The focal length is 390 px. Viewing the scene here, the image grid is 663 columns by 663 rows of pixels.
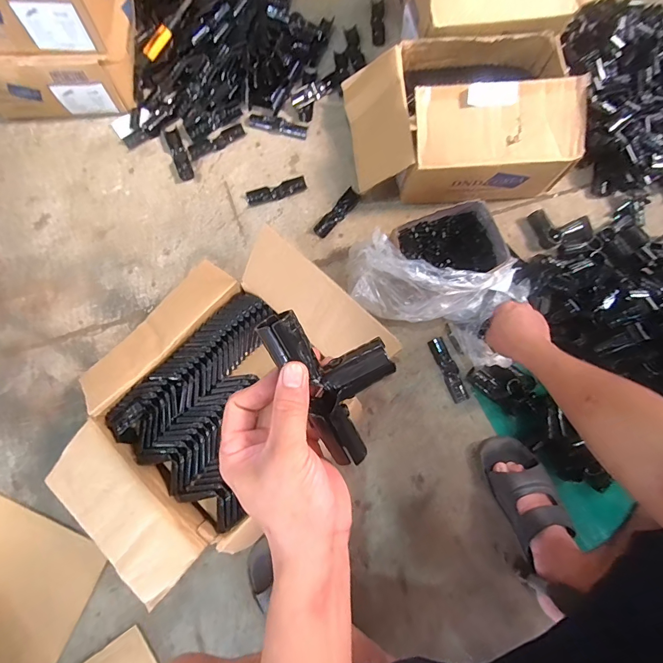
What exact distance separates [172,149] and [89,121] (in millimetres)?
198

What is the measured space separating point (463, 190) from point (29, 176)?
90.9 centimetres

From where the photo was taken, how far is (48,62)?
75.1 cm

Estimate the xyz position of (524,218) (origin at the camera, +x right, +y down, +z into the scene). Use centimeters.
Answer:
(40.8, -23.7, 82.0)

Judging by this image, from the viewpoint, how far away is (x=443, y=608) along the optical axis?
691 millimetres

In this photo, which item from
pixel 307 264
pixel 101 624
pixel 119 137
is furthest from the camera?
pixel 119 137

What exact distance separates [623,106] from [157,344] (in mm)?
1035

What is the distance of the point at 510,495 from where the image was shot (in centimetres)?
66.9

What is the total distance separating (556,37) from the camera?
0.769m

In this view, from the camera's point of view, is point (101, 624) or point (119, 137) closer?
point (101, 624)

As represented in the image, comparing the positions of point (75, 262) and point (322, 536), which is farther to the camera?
point (75, 262)

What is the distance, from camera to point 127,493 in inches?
22.64

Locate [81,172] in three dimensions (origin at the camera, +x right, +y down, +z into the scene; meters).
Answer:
(-0.537, -0.341, 0.834)

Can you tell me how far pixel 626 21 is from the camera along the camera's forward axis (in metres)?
0.855

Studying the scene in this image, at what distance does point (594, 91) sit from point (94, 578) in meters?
1.359

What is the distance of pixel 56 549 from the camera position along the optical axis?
26.87 inches

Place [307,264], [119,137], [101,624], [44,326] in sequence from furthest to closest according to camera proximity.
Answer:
1. [119,137]
2. [44,326]
3. [101,624]
4. [307,264]

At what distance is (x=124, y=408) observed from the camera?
61.9 centimetres

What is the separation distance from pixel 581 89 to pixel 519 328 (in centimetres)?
47.2

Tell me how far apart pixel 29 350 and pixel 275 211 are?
0.544 m

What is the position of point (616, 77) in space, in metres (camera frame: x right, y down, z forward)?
(0.605, -0.539, 0.827)

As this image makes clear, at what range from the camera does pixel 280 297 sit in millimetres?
614
